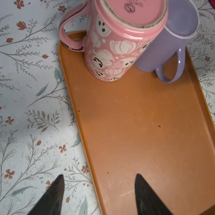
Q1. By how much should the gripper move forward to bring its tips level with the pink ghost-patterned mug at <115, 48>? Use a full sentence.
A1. Moving straight along its axis, the tool tip reaches the level of the pink ghost-patterned mug at <115, 48> after 95 millimetres.

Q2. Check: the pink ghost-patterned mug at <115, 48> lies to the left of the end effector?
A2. no

